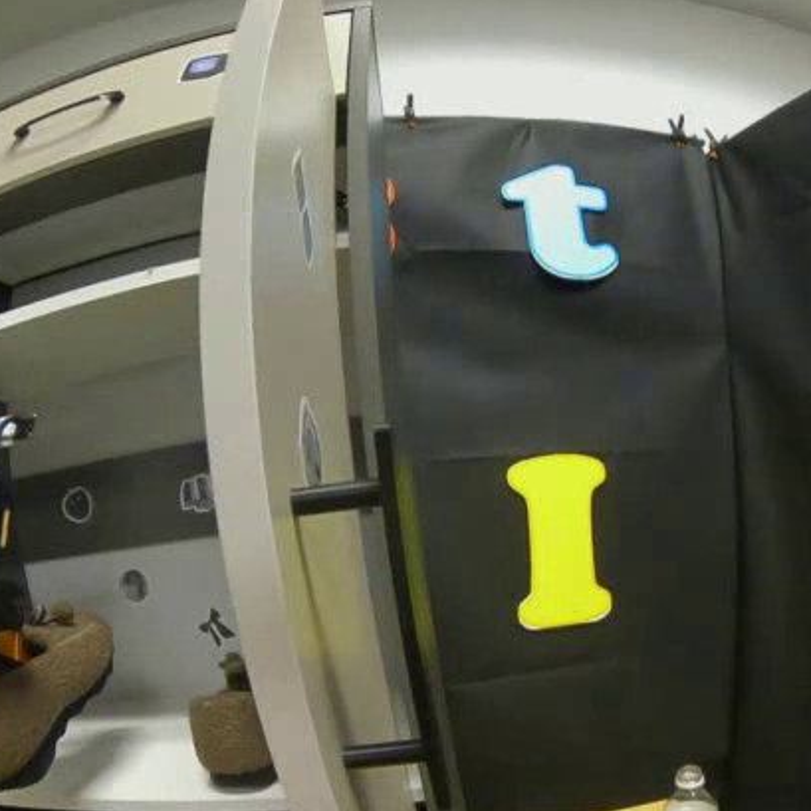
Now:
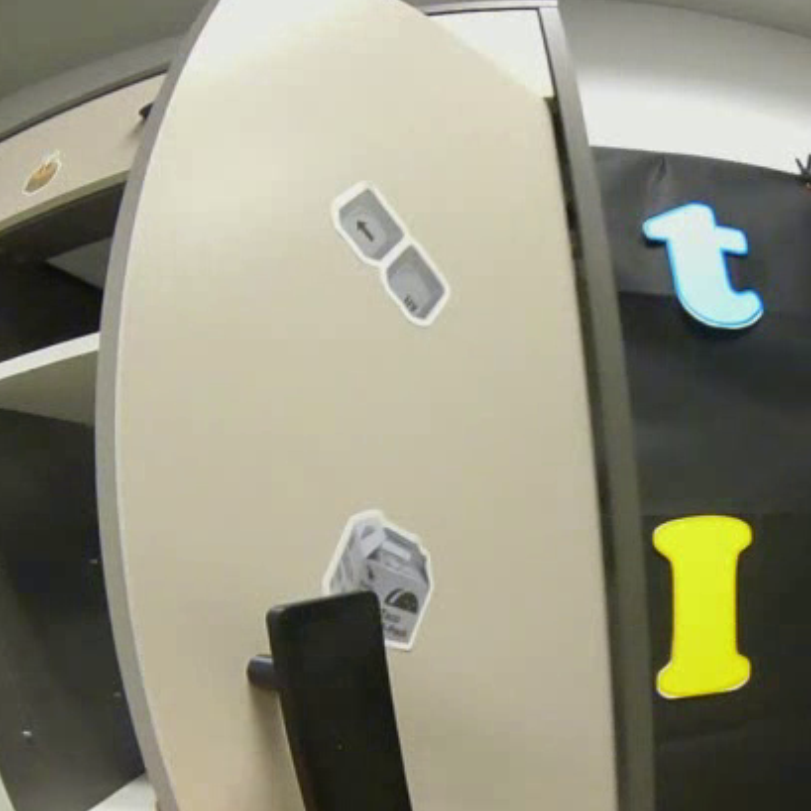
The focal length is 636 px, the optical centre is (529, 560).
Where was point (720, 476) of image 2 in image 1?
[574, 417]
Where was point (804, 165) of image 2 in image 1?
[675, 124]
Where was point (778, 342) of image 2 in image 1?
[635, 291]
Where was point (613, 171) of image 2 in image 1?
[477, 139]
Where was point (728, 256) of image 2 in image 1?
[586, 213]
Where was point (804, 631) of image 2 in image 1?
[665, 564]
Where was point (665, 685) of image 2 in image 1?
[526, 616]
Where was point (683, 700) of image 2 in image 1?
[544, 631]
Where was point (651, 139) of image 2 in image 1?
[519, 107]
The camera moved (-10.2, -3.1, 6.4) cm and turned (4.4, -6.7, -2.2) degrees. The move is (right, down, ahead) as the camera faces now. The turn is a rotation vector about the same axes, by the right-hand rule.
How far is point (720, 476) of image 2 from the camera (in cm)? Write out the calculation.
Same point in image 1: (574, 417)
Lens distortion: too large to triangulate
Depth by eye ~ 99.9 cm
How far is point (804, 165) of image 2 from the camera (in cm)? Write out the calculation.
Same point in image 1: (675, 124)
Lens distortion: too large to triangulate
Depth by eye ~ 102.0 cm
